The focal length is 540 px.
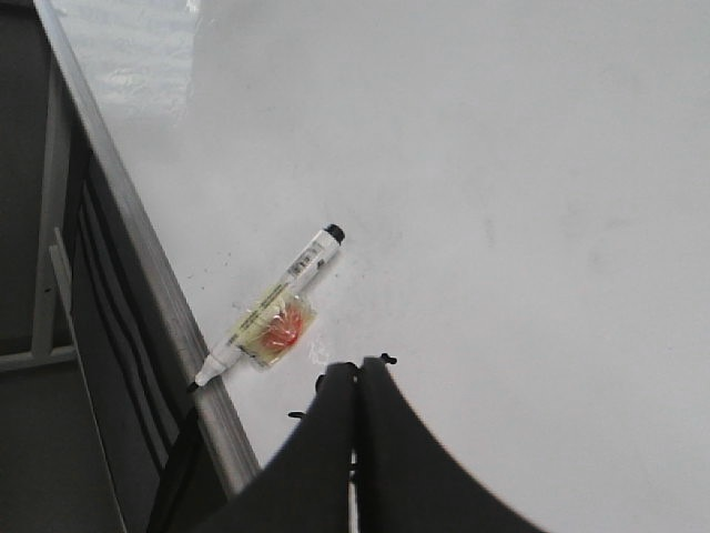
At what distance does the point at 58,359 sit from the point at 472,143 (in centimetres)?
126.0

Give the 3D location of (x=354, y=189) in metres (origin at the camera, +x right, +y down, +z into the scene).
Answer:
(-0.004, -0.046, 0.377)

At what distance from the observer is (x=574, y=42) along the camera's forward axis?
36.2 centimetres

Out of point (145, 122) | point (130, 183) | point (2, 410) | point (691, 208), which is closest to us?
point (691, 208)

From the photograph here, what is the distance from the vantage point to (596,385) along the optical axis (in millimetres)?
266

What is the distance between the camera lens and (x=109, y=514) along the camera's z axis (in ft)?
3.616

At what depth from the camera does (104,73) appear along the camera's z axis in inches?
21.71

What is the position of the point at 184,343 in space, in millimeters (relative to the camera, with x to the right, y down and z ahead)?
(-115, 59, 360)

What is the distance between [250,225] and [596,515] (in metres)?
0.275

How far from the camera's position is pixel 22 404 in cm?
124.4

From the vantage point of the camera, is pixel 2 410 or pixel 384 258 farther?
pixel 2 410

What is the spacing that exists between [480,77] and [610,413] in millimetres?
234

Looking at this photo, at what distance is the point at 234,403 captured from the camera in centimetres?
33.0

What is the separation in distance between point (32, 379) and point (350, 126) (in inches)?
48.15

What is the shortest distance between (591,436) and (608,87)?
21.0 centimetres

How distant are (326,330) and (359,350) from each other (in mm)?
27

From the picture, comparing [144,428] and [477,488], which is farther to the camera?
[144,428]

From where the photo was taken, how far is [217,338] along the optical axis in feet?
1.170

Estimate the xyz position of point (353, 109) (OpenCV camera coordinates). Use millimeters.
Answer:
(-5, -110, 411)

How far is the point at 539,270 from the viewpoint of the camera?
0.994 feet

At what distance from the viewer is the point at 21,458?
1168 millimetres

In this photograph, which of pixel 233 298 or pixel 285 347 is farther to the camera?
pixel 233 298

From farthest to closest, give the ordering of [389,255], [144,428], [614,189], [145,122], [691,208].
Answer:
[144,428] → [145,122] → [389,255] → [614,189] → [691,208]
